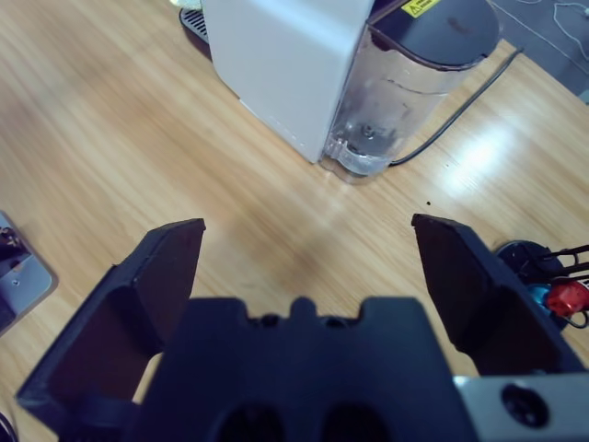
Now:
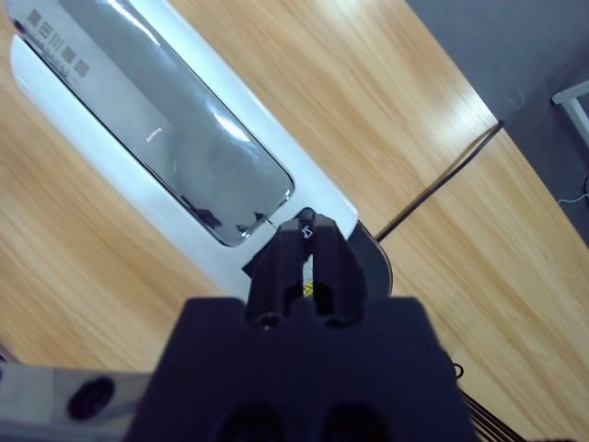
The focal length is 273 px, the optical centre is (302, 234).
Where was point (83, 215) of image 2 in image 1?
[144, 108]
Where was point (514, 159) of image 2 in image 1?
[542, 77]
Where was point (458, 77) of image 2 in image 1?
hidden
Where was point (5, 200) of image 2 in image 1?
[69, 95]
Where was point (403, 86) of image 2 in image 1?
hidden
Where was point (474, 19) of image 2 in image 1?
hidden
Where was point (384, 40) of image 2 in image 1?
out of view
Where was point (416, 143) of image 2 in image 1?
hidden
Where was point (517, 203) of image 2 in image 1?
[560, 110]
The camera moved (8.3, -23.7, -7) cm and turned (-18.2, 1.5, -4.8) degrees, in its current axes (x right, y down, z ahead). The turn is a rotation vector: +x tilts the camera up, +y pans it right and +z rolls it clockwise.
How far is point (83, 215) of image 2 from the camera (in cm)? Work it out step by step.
Match in image 1: (144, 108)
Lens distortion: small
With the camera's turn undone = (144, 108) rotated by (18.2, -1.5, 4.8) degrees = (111, -43)
Parallax in y = -43 - 215 = -258 px
Pixels from centre = -43 - 234 = -277 px
Depth = (focal length * move down - pixels from centre * move ahead) / parallax = (273 * (-23.7) - (-277) * (-7)) / (-258) = (-6470.1 - 1939) / (-258) = -8409.1 / (-258) = 32.6 cm
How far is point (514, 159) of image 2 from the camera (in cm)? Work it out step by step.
Match in image 1: (542, 77)
Lens distortion: too large to triangulate
Depth ≈ 42.1 cm
